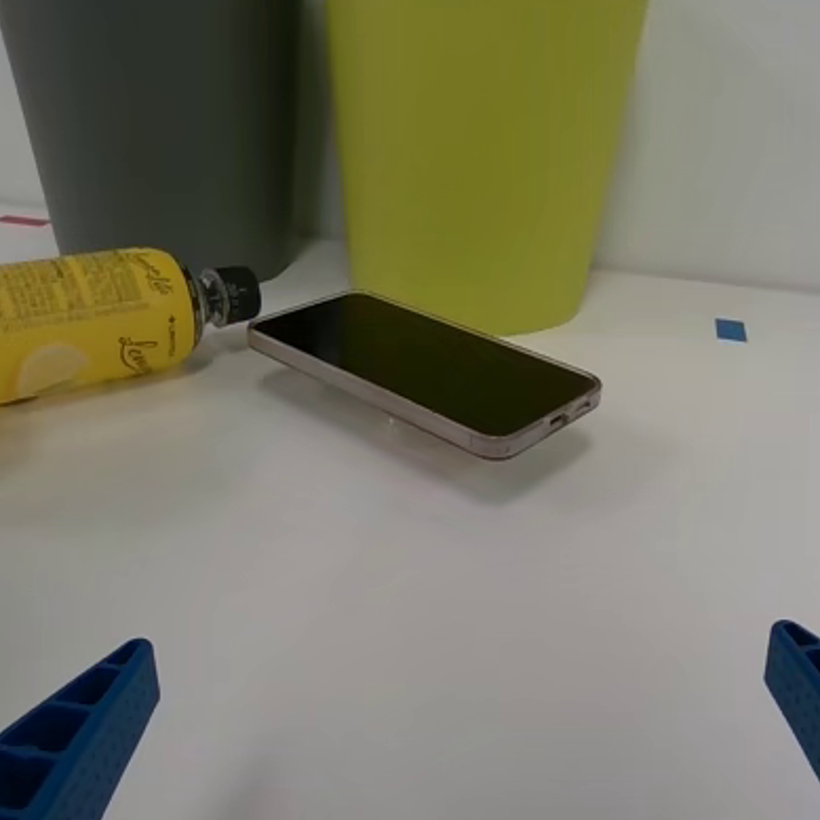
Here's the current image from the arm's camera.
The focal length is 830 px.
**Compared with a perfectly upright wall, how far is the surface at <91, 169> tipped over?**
Approx. 9 deg

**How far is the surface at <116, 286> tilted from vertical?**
Approx. 47 deg

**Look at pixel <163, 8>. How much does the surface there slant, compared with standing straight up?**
Approx. 11 deg

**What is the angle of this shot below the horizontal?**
Approx. 27 deg

